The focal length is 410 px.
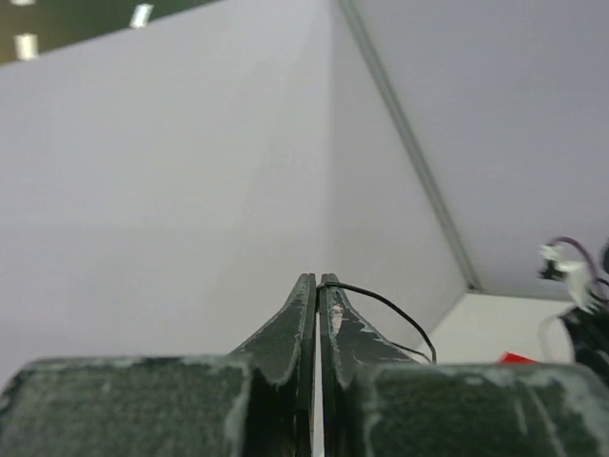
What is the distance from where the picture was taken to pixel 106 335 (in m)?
0.725

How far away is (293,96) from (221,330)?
0.540 m

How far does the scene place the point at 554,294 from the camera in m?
0.978

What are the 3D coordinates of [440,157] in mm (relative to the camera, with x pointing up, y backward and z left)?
(187, -1068, -359)

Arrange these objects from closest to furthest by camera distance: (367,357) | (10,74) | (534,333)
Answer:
(367,357)
(10,74)
(534,333)

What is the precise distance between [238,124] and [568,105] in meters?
0.661

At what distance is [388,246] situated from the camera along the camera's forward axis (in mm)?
1054

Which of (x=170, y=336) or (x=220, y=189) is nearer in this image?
(x=170, y=336)

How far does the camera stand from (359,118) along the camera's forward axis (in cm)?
103.5

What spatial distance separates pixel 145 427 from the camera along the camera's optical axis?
31mm

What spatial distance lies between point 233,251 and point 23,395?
32.53 inches

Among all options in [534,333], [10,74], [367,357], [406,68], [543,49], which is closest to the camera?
[367,357]

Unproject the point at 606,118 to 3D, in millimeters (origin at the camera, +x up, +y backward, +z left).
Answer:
(205, -731, -563)

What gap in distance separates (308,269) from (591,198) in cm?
61.9

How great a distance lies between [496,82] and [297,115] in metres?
0.439

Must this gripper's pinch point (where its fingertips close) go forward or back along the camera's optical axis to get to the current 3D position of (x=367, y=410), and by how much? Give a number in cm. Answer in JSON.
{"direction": "back", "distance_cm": 11.6}

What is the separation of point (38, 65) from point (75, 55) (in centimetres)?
6.1

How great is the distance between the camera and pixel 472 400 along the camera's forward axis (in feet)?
0.100

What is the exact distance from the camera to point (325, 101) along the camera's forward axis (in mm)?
990

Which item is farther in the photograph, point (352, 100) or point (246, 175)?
point (352, 100)

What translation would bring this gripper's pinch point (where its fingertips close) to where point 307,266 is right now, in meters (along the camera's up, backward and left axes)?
(-0.065, -0.770, -0.003)

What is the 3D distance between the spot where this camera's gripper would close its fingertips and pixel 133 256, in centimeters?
68.6

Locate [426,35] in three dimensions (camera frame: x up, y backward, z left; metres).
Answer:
(0.440, -0.920, -0.279)

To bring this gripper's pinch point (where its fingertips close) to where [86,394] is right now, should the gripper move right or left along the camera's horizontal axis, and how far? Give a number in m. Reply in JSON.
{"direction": "left", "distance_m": 0.022}

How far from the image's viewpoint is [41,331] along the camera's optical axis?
681 millimetres

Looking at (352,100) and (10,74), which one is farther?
(352,100)

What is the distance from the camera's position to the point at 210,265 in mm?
824
